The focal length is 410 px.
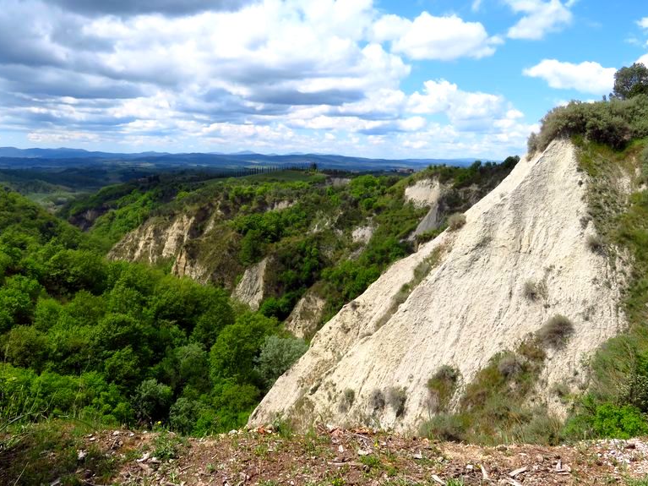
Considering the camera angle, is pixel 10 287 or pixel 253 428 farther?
pixel 10 287

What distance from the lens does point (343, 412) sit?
15.8m

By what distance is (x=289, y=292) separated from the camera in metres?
45.0

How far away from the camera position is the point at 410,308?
55.4 ft

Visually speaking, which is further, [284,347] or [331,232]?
[331,232]

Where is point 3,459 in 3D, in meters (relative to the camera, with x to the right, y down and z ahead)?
(-4.53, 3.06, 5.80)

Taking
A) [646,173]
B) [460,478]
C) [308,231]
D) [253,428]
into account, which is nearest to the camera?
[460,478]

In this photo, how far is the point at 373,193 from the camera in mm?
65491

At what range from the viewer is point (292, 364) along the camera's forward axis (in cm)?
2313

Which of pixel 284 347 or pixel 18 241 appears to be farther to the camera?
pixel 18 241

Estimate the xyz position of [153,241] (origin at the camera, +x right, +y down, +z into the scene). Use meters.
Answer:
(-28.60, -0.26, 69.05)

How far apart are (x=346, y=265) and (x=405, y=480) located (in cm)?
3522

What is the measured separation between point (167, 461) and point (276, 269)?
4020cm

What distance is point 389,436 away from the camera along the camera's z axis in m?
8.02

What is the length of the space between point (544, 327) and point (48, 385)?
19550 mm

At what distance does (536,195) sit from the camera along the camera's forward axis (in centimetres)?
1824

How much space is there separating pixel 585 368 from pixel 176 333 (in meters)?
25.4

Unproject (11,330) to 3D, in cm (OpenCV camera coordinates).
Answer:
(-1667, 469, 2188)

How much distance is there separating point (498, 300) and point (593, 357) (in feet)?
11.6

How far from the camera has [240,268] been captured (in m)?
51.0

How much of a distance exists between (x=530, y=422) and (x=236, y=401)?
1535 cm

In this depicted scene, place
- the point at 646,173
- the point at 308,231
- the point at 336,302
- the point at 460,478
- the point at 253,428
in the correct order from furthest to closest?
the point at 308,231, the point at 336,302, the point at 646,173, the point at 253,428, the point at 460,478

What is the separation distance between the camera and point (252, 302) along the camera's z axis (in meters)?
46.6
